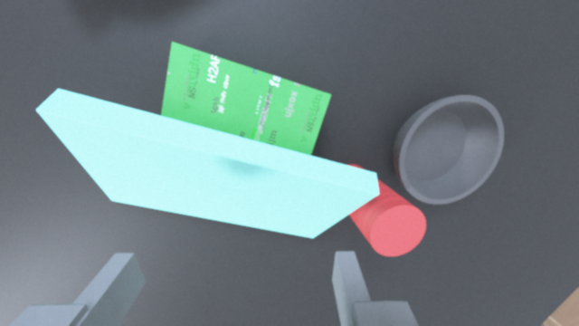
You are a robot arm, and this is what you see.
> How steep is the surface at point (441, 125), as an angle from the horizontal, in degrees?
0°.
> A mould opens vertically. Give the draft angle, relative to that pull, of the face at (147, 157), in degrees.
51°.
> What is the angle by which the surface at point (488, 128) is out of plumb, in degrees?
15°.
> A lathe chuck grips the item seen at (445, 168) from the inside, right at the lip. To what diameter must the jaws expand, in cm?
8.0 cm.
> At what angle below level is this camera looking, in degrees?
71°.
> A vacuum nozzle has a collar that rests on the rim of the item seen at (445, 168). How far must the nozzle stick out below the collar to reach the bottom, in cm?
2.2 cm.
